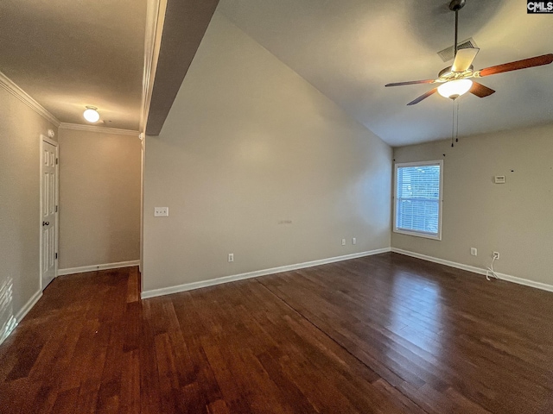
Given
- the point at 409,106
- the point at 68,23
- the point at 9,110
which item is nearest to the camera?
the point at 68,23

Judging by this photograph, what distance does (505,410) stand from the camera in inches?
65.1

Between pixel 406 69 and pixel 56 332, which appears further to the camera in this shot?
pixel 406 69

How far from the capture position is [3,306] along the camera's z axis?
2.36 meters

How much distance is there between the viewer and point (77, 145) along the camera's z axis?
4.17 metres

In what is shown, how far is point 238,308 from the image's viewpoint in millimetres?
3061

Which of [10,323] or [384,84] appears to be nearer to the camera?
[10,323]

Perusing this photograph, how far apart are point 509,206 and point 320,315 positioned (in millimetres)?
3610

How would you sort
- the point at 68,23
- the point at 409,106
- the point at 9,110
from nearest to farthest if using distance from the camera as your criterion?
the point at 68,23
the point at 9,110
the point at 409,106

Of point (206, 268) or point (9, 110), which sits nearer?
point (9, 110)

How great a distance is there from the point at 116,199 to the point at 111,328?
262 cm

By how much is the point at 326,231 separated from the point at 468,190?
2622mm

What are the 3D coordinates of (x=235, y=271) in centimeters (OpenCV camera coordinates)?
(-64, 101, 394)

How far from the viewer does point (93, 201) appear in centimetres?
434

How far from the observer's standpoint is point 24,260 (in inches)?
112

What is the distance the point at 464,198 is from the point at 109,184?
637 cm

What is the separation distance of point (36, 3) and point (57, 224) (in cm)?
363

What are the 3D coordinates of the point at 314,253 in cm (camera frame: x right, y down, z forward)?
(73, 87, 474)

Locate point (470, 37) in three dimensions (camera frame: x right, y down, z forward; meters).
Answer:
(1.99, -1.75, 2.58)

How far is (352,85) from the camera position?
13.3ft

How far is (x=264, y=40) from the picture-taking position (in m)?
3.80

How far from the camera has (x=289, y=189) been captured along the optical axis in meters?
4.35

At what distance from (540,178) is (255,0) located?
4.70m
